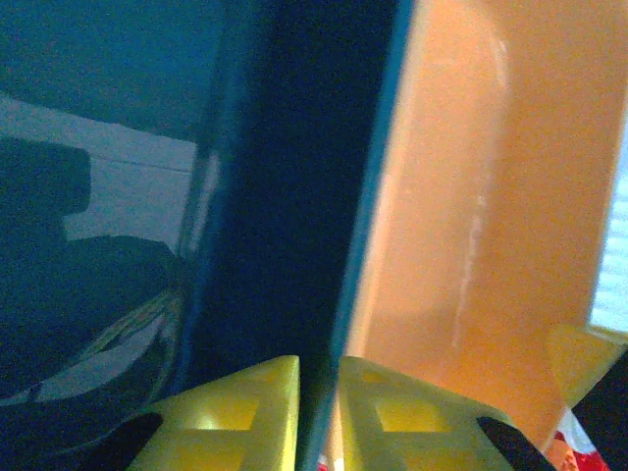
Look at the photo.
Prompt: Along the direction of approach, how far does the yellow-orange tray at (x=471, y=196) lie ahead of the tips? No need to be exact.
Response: 148mm.

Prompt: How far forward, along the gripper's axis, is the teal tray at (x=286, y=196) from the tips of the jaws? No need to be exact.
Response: Approximately 38mm.

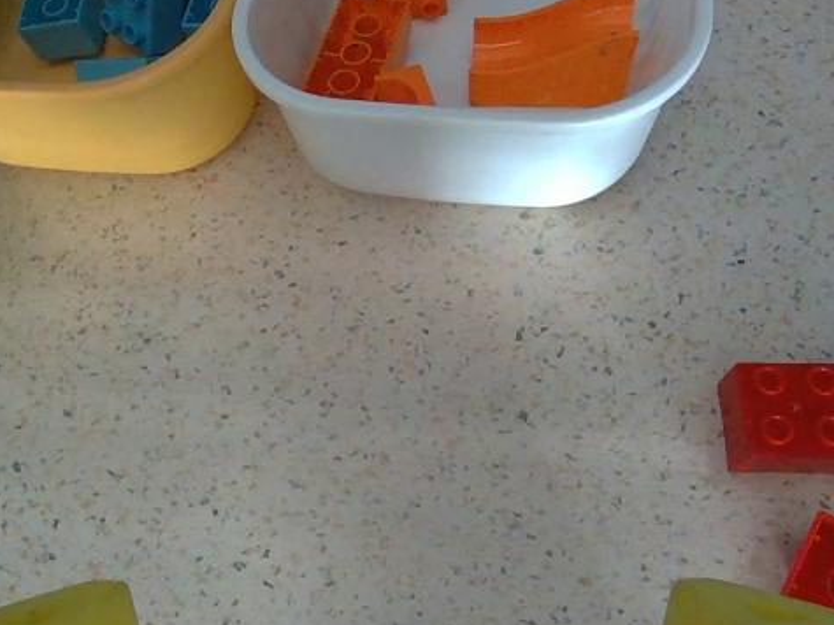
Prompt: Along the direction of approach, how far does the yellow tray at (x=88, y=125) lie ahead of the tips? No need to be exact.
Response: 206mm.

